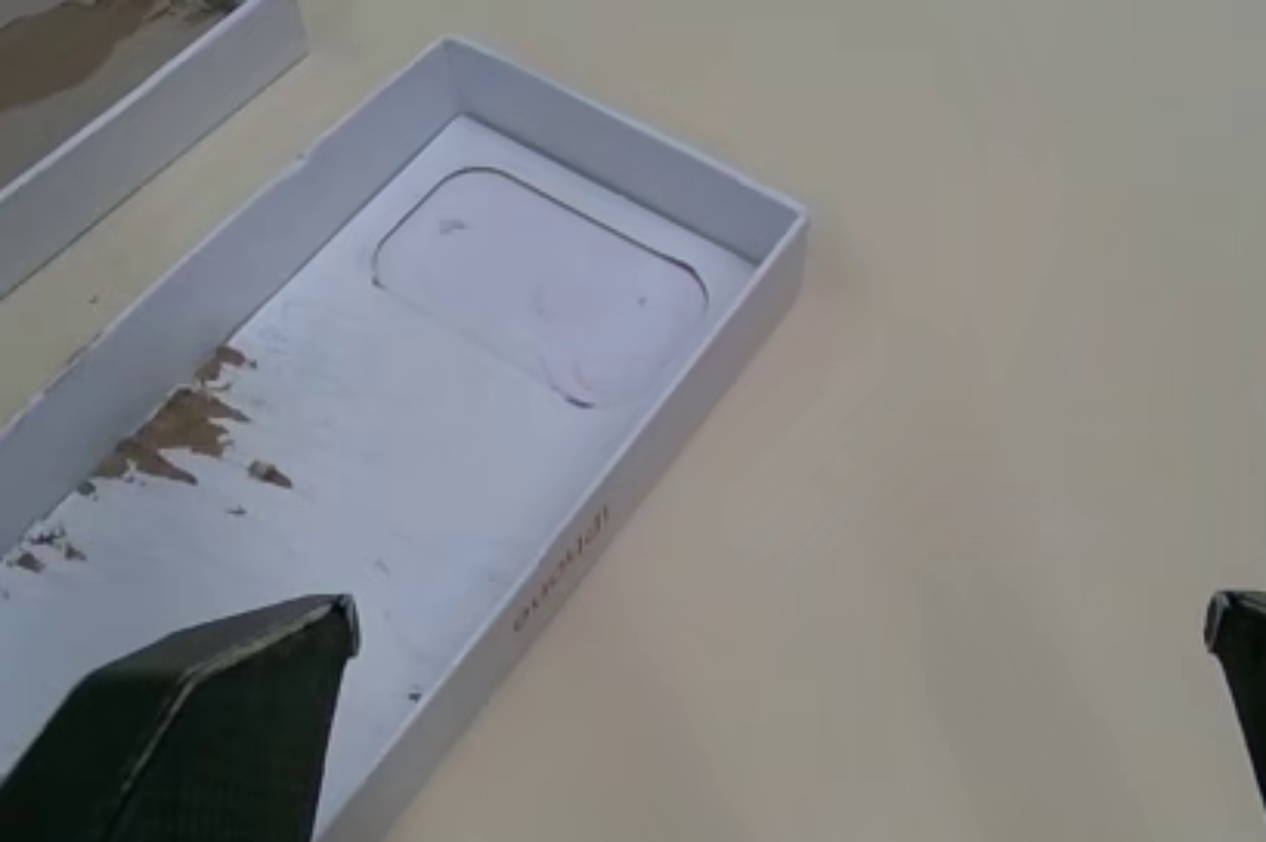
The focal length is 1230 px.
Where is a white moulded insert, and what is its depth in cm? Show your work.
Position in the image: (403, 394)
Opposite edges: (120, 319), (533, 636)
Apparent size = sqrt((533 - 120)**2 + (636 - 319)**2) = 521 px
Physical size ~ 10.2 cm
Depth = focal length * physical size / apparent size = 1230 * 10.2 / 521 = 24.1 cm
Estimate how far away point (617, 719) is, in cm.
22.7
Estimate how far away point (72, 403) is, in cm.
23.0
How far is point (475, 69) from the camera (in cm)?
28.1
